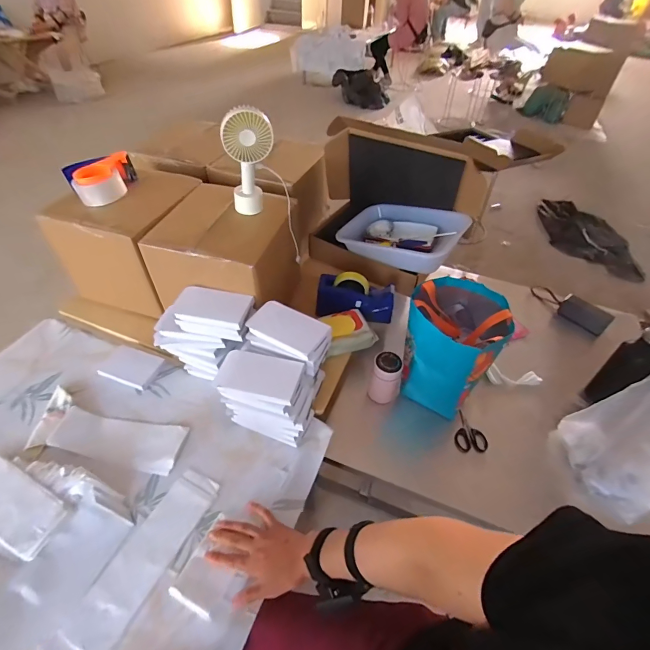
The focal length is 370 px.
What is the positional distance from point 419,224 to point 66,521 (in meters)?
1.096

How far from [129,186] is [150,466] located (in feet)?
2.161

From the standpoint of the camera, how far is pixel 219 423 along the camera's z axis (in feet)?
2.537

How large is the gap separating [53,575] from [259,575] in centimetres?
31.5

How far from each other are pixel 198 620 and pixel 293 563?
0.527ft

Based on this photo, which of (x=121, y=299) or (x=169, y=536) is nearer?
(x=169, y=536)

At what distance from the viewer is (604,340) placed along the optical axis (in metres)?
1.099

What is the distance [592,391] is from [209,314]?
3.096ft

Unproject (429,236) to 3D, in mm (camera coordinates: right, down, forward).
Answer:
(315, -266, 1115)

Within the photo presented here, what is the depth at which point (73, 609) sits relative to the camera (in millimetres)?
551

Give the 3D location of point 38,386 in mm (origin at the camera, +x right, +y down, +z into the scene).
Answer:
(-638, 136, 821)

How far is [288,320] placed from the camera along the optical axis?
73.8cm

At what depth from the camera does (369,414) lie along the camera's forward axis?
1024mm

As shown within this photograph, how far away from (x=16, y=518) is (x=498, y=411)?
0.962 meters

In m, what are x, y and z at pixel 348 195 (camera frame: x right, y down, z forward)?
(0.082, -0.447, 1.273)

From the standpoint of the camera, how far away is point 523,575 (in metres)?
0.266

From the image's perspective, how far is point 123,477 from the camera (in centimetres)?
68.6

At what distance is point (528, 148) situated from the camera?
6.699ft

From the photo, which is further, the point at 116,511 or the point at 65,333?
the point at 65,333

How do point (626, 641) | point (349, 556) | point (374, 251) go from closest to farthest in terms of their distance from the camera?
point (626, 641) < point (349, 556) < point (374, 251)

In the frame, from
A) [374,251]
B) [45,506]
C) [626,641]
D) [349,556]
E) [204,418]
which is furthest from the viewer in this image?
[374,251]

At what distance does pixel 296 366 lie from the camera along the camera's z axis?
662 millimetres
